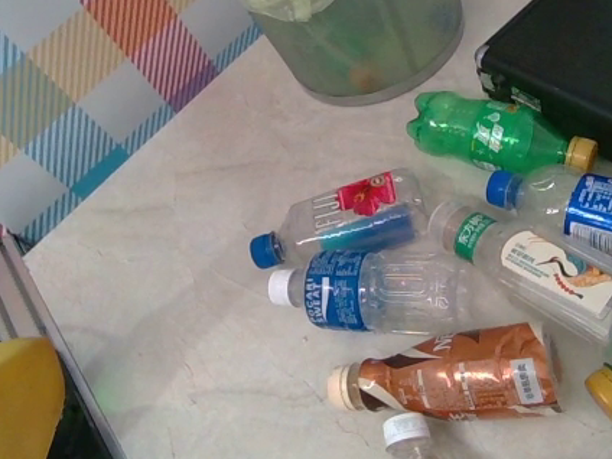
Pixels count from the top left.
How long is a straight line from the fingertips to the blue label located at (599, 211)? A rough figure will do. 36cm
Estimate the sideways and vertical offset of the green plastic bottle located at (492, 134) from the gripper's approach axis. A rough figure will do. right: 13cm; down: 12cm
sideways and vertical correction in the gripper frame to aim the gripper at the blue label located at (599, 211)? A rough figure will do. right: 19cm; down: 14cm
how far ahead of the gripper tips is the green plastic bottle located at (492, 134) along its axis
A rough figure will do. 36cm
